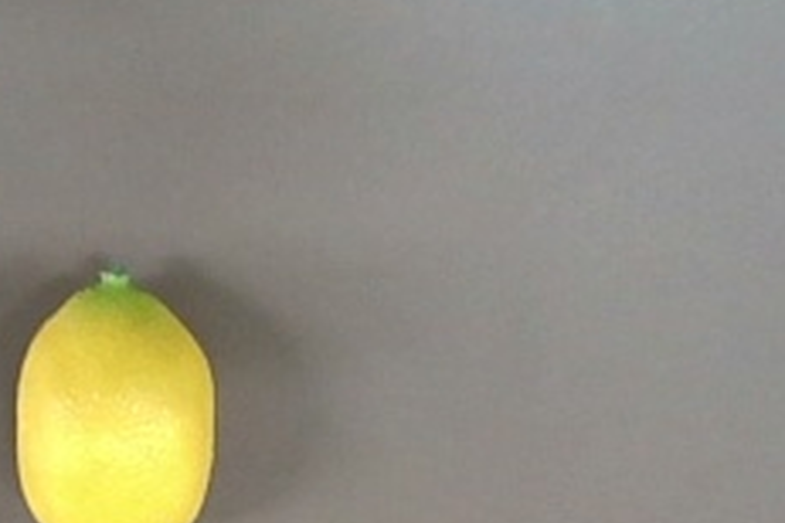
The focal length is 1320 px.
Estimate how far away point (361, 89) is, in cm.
39.5
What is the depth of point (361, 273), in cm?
41.7
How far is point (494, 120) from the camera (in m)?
0.40
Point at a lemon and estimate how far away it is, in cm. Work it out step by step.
Position in the image: (110, 385)
Edge pixels: (18, 416), (212, 416)
Span in pixels = 212 - 18 = 194 px
True span ≈ 5.7 cm
Distance = focal length · true span / span in pixels = 1320 · 5.7 / 194 = 38.8 cm
